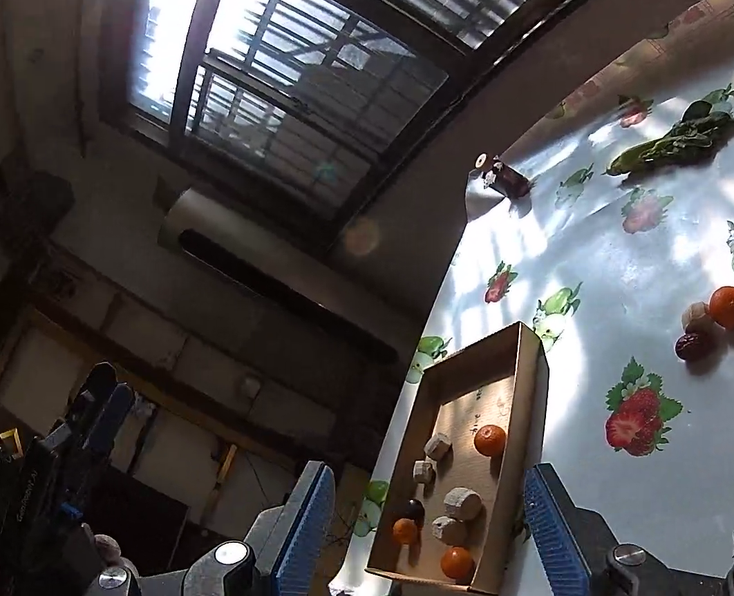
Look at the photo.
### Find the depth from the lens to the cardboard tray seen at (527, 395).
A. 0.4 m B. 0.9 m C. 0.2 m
A

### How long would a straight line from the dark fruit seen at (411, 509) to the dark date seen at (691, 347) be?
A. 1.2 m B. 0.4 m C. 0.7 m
B

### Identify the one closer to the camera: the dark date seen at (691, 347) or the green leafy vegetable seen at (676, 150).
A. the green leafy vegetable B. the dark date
B

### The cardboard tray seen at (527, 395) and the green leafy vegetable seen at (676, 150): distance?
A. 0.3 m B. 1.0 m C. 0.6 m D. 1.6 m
A

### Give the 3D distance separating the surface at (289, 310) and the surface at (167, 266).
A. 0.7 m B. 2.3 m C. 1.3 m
A

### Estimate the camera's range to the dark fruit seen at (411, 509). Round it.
0.5 m

